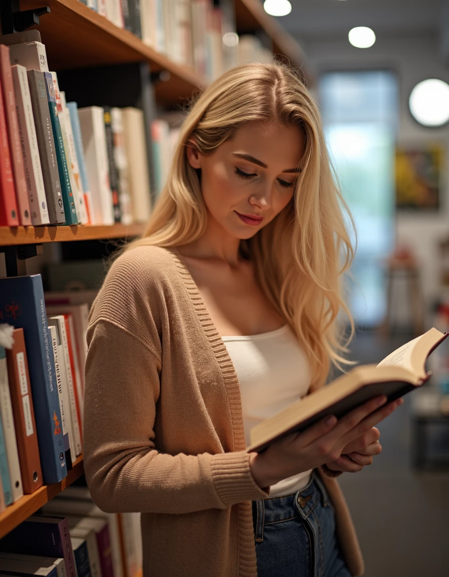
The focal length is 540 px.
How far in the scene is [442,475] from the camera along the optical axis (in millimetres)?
3164

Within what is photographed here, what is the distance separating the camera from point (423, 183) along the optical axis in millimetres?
6629

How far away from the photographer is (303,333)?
1363 mm

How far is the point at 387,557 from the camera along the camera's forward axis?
95.6 inches

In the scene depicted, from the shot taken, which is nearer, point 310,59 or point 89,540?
point 89,540

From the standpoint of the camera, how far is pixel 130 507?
3.27ft

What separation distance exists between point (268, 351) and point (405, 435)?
2.98 metres

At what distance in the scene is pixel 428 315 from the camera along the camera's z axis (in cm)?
659

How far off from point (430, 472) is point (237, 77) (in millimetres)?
2797

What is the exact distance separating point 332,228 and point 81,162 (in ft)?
1.96

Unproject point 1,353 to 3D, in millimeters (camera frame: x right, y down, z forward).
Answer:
(-361, 105, 881)

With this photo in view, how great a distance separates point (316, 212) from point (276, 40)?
2.37 m

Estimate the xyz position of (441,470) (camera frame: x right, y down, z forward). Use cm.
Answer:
(128, 107, 321)

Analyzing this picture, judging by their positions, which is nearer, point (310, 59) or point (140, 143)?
point (140, 143)

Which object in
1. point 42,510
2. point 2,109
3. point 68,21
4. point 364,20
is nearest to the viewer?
point 2,109

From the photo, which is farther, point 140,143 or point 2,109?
point 140,143

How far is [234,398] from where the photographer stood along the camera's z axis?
107 cm

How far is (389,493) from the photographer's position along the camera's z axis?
9.87 ft

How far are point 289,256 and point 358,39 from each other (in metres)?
3.45

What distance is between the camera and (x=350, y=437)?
889 mm

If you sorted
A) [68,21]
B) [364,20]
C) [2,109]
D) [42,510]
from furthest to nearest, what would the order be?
[364,20] > [42,510] > [68,21] > [2,109]

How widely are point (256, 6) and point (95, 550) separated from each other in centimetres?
259

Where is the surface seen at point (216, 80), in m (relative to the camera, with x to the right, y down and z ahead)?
(-0.02, -0.48, 1.25)
